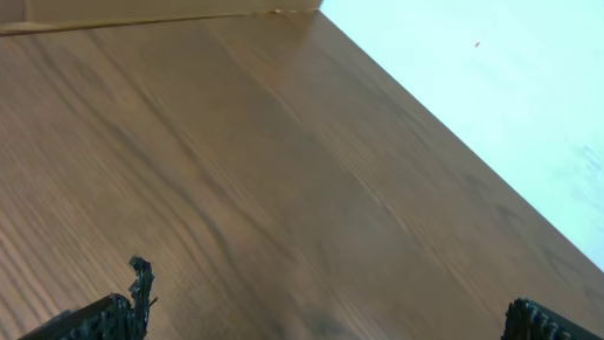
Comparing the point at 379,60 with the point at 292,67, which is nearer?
the point at 292,67

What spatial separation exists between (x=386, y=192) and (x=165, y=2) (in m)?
0.46

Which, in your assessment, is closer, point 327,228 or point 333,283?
point 333,283

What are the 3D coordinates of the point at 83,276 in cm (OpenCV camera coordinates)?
(-19.6, 9.6, 34.8)

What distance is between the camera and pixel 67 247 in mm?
358

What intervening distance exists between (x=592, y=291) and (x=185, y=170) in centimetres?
72.5

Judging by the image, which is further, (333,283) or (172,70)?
(172,70)

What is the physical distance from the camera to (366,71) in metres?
0.82

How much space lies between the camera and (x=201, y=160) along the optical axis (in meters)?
0.49

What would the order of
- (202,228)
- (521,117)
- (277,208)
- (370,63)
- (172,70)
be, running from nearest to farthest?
(202,228)
(277,208)
(172,70)
(521,117)
(370,63)

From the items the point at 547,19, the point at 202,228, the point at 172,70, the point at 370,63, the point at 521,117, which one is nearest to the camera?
the point at 202,228

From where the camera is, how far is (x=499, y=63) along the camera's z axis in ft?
2.33

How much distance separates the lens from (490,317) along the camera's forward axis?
506mm

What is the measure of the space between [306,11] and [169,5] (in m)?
0.36

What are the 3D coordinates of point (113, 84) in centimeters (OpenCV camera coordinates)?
(-24.3, -11.0, 50.9)

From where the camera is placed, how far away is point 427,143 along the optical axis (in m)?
0.74

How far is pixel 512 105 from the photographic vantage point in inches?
28.33

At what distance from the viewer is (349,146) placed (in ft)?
2.06

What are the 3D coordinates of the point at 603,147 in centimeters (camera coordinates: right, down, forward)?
(54.3, -4.0, 64.7)

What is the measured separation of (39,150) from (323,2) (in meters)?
0.70

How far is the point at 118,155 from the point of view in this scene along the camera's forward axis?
443 millimetres

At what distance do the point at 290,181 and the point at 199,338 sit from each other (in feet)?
0.77

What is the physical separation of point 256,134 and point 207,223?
17.2cm
